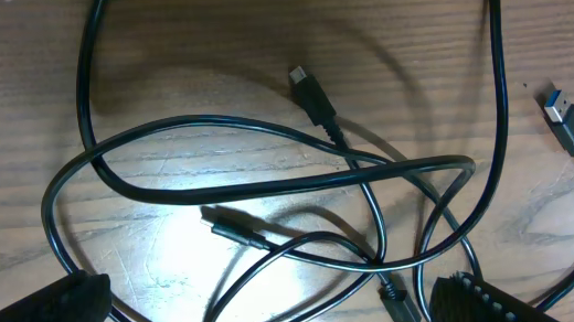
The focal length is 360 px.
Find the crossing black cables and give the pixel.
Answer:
(282,189)

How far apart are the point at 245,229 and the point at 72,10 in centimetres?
11.7

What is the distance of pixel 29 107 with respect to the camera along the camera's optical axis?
141 mm

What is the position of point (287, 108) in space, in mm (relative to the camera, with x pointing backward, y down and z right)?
(-164, -24, 0)

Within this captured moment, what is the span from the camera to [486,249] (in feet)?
0.681

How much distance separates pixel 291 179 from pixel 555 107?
0.458 ft

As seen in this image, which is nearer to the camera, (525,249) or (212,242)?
(212,242)

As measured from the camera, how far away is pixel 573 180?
210mm

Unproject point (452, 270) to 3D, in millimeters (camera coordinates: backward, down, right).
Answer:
(-205, 63, 94)

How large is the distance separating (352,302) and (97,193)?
14.1 cm

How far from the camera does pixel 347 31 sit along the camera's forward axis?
162 mm

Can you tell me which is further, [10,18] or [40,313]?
[10,18]

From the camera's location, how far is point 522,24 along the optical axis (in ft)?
0.593

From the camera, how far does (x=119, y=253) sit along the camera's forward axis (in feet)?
0.531

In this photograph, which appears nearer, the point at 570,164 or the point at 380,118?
the point at 380,118

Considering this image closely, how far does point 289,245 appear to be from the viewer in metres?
0.174

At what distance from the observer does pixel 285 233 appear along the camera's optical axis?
6.99 inches

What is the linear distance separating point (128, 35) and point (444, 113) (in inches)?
5.92
